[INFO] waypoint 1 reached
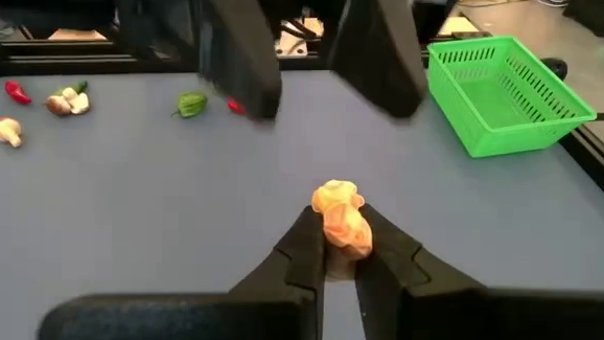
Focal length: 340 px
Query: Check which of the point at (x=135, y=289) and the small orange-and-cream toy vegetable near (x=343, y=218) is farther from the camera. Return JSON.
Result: {"value": "point at (x=135, y=289)"}
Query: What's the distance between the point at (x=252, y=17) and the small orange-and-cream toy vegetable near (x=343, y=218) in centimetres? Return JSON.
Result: {"value_cm": 5.3}
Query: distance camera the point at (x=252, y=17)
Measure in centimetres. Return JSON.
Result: {"value_cm": 7.0}
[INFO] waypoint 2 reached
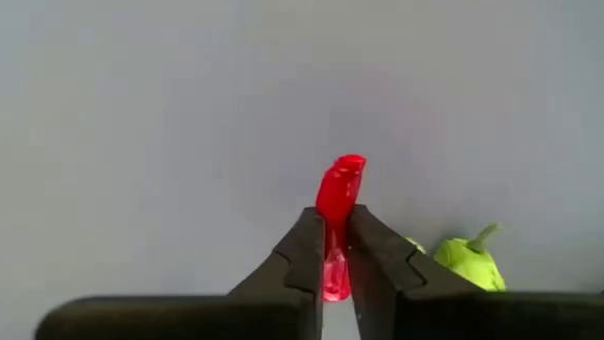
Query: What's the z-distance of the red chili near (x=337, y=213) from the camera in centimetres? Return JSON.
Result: {"value_cm": 9.9}
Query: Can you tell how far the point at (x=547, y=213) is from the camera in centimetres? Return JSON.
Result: {"value_cm": 14.4}
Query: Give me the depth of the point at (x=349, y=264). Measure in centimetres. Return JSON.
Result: {"value_cm": 9.4}
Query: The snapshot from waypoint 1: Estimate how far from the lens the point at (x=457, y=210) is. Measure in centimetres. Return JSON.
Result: {"value_cm": 31.6}
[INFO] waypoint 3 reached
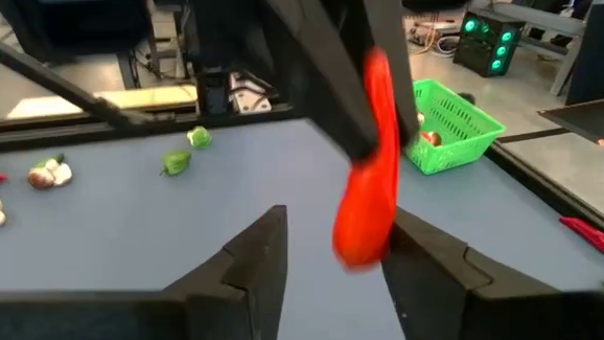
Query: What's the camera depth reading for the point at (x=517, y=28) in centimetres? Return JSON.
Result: {"value_cm": 303.0}
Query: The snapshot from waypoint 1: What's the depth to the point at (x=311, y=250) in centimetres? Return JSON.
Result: {"value_cm": 7.4}
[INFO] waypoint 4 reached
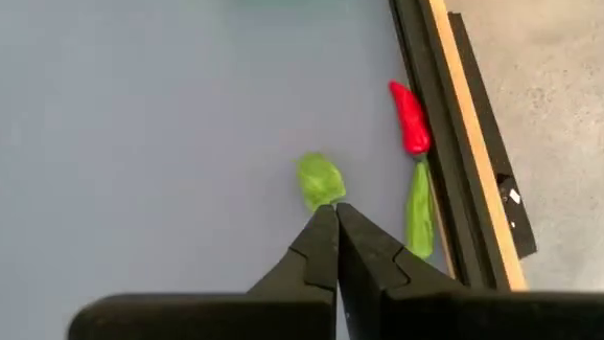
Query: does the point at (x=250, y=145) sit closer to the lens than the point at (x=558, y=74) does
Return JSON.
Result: {"value": true}
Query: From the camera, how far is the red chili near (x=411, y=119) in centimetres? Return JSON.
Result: {"value_cm": 20.5}
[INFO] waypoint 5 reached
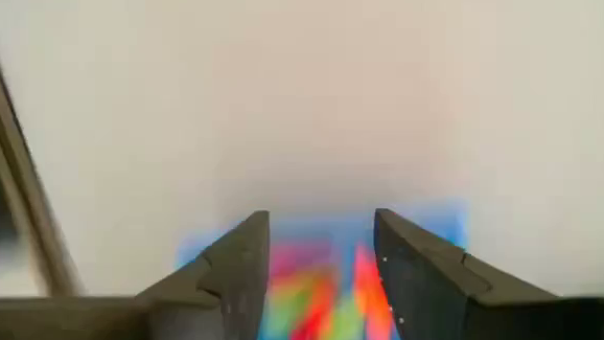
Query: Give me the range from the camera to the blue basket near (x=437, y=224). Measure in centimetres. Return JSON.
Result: {"value_cm": 22.9}
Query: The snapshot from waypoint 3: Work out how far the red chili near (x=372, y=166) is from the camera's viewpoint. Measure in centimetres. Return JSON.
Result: {"value_cm": 8.1}
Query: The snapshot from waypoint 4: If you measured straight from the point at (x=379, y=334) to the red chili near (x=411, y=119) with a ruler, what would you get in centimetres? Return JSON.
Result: {"value_cm": 16.2}
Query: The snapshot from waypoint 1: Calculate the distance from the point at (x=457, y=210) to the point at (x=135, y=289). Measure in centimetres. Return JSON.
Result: {"value_cm": 28.1}
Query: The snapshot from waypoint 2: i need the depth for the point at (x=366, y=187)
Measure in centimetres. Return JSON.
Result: {"value_cm": 14.5}
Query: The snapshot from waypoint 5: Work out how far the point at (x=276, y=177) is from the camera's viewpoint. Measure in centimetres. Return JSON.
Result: {"value_cm": 21.8}
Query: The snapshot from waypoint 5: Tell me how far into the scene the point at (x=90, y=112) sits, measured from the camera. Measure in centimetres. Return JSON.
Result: {"value_cm": 20.7}
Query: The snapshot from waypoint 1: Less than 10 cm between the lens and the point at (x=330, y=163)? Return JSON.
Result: {"value": false}
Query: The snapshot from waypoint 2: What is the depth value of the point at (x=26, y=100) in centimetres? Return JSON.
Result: {"value_cm": 14.1}
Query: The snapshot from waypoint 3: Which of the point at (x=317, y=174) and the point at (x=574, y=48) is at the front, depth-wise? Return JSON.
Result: {"value": "point at (x=317, y=174)"}
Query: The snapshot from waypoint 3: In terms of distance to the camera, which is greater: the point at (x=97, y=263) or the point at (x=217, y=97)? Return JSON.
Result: {"value": "point at (x=217, y=97)"}
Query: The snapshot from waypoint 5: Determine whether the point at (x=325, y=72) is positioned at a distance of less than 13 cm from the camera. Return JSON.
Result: {"value": false}
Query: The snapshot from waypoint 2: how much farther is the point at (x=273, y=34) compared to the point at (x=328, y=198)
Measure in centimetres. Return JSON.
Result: {"value_cm": 3.2}
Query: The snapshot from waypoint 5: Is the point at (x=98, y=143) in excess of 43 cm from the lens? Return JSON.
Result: {"value": false}
